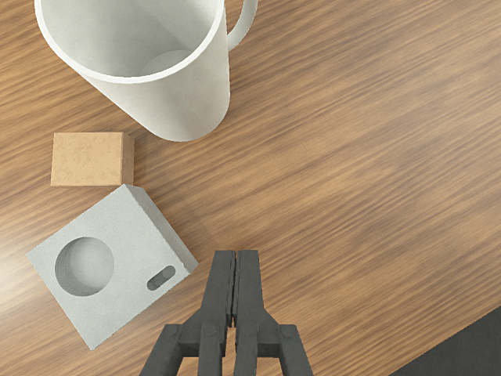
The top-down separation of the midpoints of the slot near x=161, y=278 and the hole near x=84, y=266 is 51 mm.
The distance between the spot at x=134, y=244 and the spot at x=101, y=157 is 70 mm.
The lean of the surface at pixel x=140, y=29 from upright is 2°.
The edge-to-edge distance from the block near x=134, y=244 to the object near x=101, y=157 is 5 mm.
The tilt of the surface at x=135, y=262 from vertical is 90°.
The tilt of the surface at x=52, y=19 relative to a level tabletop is 90°.
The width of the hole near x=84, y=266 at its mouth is 39 mm.
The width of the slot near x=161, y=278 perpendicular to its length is 8 mm.
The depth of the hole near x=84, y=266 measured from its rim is 8 mm.
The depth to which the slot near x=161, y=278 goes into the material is 12 mm.
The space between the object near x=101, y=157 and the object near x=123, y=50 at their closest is 13 mm.
